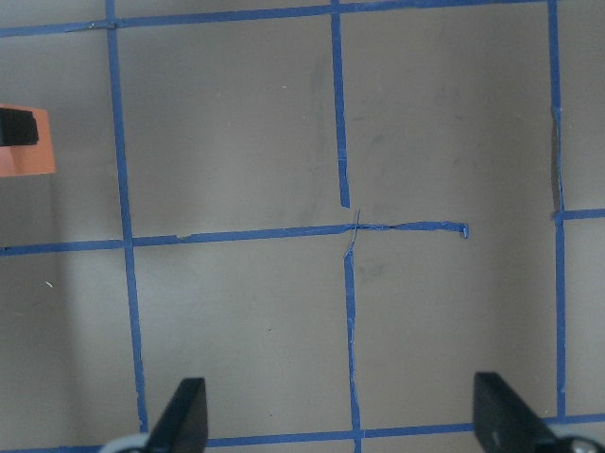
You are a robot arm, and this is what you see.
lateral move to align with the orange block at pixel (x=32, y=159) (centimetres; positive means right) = -25.0
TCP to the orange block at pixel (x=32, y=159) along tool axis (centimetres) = 22.8
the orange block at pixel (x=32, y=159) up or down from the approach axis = up
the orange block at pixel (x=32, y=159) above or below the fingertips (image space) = above
